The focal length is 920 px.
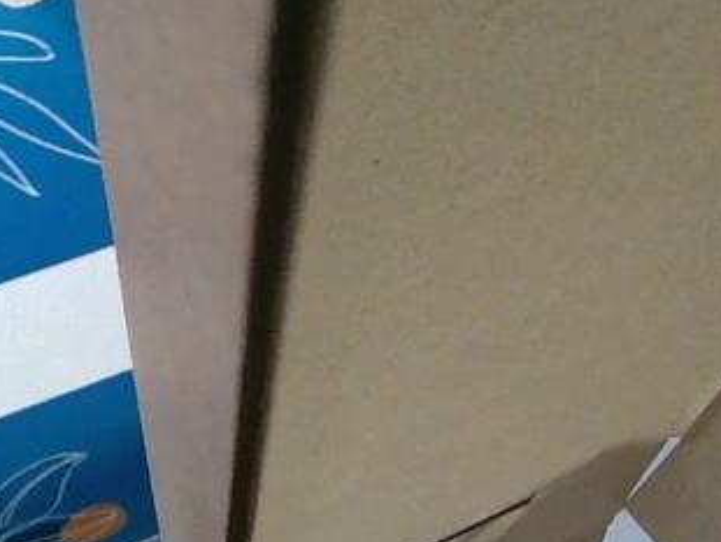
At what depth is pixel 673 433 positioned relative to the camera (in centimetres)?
27.5

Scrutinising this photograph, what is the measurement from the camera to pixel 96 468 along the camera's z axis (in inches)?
27.81

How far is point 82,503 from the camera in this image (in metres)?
0.73

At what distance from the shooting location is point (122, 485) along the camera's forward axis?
29.09 inches

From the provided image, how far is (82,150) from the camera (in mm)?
500

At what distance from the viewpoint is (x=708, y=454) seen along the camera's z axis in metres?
0.28
